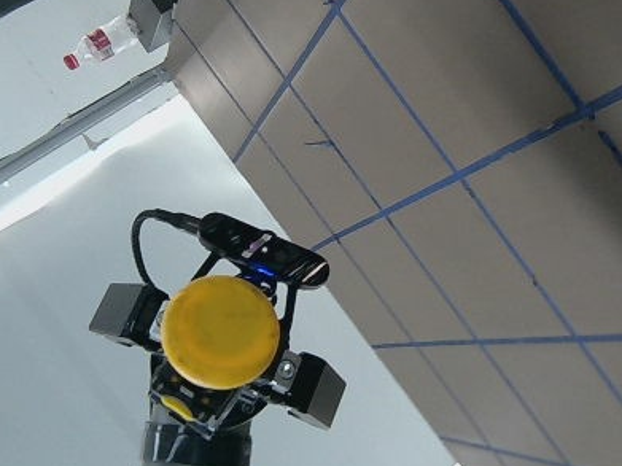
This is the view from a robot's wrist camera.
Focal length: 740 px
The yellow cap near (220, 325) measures 2 in across.
